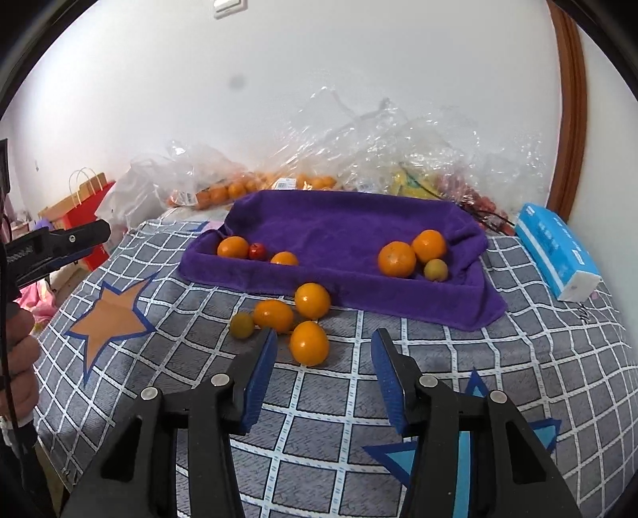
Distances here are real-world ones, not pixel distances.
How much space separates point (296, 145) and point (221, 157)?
6.00 inches

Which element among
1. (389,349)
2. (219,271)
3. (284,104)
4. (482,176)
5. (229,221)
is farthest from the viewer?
(284,104)

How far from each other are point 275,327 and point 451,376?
15.7 centimetres

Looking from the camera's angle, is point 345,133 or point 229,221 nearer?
point 229,221

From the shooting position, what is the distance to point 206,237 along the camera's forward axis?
0.299 metres

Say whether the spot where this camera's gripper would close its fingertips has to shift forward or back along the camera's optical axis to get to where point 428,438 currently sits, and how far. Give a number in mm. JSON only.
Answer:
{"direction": "back", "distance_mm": 79}

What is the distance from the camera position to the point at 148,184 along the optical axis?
505 mm

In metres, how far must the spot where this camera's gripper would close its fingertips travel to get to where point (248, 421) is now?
0.070

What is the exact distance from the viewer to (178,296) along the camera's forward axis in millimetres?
263

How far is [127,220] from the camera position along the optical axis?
1.644 feet

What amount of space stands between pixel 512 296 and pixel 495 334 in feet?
0.247

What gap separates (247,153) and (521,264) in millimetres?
591

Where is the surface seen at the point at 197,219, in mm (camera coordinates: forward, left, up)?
(432, 247, 103)

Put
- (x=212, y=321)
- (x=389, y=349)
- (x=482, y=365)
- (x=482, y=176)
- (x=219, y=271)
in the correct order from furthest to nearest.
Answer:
(x=482, y=176), (x=219, y=271), (x=212, y=321), (x=482, y=365), (x=389, y=349)

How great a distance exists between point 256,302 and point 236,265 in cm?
4.6

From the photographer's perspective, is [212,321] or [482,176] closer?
[212,321]

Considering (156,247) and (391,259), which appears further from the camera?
(156,247)

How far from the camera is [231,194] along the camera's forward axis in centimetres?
48.4

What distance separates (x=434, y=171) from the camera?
356 mm

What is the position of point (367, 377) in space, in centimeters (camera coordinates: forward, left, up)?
(18.3, -3.5, -8.5)

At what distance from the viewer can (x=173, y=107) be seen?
0.454m

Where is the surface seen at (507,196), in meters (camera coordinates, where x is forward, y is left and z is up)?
(0.368, -0.361, 0.148)

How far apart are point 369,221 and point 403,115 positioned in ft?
0.834

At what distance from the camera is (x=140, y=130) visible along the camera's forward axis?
498mm

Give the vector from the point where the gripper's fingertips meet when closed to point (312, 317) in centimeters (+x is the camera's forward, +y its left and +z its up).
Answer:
(9.7, 1.1, -0.6)

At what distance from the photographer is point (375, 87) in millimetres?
384

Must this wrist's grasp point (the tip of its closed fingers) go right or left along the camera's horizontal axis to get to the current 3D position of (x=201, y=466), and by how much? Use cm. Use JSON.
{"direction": "left", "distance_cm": 3.0}
